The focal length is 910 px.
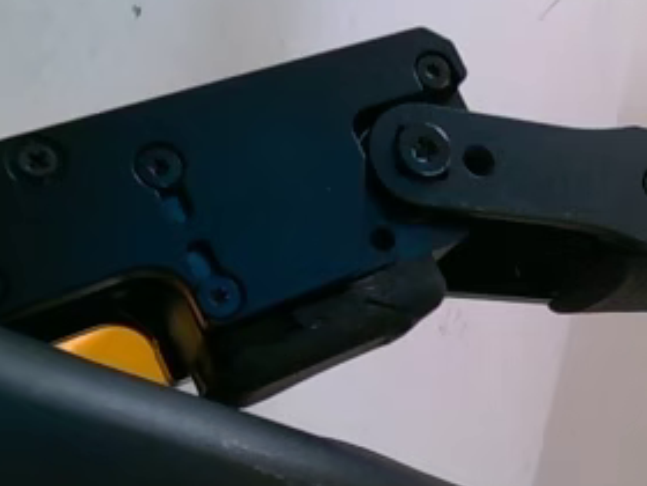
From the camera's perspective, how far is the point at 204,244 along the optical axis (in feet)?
0.28

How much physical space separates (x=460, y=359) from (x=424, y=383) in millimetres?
37

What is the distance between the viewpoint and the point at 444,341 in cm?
38.9

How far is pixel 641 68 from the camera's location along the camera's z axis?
0.65 m

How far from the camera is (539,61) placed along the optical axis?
0.47 metres

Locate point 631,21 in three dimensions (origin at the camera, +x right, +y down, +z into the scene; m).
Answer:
(0.215, -0.156, 0.620)

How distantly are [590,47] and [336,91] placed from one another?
494mm

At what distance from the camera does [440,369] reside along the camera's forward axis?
0.39 meters

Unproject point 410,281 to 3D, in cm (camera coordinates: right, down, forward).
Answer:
(0.8, 0.4, 8.8)

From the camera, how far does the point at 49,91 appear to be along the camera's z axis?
8.47 inches

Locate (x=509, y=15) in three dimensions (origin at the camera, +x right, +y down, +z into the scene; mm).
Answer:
(89, -109, 433)

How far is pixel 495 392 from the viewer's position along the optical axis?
437 mm

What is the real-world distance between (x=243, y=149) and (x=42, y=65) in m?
0.14

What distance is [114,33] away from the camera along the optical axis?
0.755 feet

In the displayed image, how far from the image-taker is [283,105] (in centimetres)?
8.9

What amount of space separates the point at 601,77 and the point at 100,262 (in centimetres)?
53.6
